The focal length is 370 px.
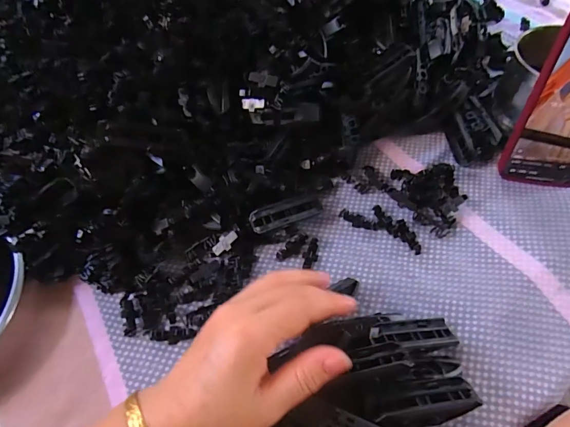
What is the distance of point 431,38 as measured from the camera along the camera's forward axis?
0.39m

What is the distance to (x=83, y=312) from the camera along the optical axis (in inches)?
12.37

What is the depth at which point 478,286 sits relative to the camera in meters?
0.30

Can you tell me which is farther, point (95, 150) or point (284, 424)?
point (95, 150)

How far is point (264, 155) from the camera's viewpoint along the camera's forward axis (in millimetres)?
352

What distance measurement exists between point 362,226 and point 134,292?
8.32 inches

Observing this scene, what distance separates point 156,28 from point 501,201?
354 millimetres

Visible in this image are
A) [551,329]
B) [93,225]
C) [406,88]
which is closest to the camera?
[551,329]

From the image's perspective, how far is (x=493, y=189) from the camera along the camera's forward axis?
0.36m

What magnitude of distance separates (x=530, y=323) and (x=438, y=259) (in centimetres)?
8.0

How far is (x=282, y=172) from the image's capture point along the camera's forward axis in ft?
1.20

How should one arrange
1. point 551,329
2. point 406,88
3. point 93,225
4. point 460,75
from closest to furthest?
point 551,329
point 93,225
point 406,88
point 460,75

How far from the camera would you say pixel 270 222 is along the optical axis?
32.5 centimetres

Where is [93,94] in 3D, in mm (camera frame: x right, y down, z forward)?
(-168, -105, 322)

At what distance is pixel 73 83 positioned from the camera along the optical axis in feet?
1.04

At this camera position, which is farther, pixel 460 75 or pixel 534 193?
pixel 460 75

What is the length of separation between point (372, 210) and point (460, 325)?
0.405ft

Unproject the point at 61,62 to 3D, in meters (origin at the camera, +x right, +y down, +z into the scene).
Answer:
(-0.194, -0.131, 0.319)

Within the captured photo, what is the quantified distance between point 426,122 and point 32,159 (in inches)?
14.87

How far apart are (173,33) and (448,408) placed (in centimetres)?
36.0

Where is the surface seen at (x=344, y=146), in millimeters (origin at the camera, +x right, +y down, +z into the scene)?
(59, -67, 365)

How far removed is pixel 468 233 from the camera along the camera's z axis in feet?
1.09

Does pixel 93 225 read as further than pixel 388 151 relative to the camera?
No
